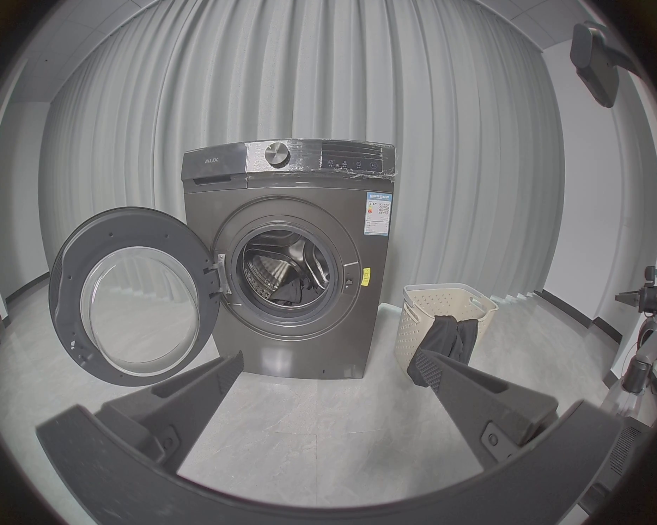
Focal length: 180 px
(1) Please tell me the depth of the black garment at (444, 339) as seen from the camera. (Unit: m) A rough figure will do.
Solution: 0.51m
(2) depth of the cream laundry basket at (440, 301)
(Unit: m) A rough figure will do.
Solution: 0.80m
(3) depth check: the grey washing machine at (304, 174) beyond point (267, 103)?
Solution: no
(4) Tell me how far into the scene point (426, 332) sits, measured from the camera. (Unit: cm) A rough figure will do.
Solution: 56cm
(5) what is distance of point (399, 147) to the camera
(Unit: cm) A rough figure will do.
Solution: 89cm
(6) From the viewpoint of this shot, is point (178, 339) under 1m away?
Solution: yes
